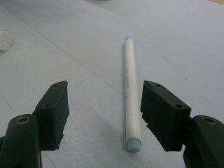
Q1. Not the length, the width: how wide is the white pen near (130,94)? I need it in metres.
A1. A grasp on the white pen near (130,94) requires a jaw opening of about 0.012 m.

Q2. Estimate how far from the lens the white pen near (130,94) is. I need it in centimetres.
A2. From where the picture was taken, the white pen near (130,94) is about 15.1 cm away.

